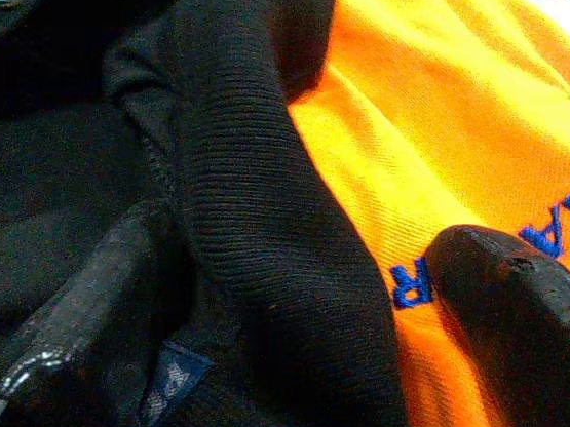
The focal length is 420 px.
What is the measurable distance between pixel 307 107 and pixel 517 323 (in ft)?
0.265

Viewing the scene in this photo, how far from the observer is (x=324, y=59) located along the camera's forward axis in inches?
4.97

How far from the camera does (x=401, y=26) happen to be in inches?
5.25

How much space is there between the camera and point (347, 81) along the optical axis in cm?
12.6

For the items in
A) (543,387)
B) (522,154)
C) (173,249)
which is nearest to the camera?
(543,387)

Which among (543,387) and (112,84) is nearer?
(543,387)

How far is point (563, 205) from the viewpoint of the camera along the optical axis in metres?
0.108

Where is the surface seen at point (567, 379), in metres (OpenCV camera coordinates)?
(0.042, 0.025, 0.063)

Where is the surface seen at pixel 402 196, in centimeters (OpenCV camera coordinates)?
(3.1, -0.4, 10.9)

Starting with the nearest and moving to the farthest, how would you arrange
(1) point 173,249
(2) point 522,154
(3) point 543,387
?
1. (3) point 543,387
2. (1) point 173,249
3. (2) point 522,154

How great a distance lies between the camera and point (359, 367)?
0.076 metres

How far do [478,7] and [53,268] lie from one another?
153 mm

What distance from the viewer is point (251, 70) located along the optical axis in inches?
3.36

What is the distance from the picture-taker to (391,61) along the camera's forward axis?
0.131m

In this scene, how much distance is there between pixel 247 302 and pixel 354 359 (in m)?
0.022

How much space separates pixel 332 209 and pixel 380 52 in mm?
69

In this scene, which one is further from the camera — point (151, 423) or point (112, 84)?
point (112, 84)

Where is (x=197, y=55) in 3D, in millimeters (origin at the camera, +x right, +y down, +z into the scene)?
(-20, -36, 94)

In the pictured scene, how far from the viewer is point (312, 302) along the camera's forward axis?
2.96 inches

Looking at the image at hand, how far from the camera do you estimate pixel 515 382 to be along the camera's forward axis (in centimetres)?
7.4

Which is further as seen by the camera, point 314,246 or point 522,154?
point 522,154

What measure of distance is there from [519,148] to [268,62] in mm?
75
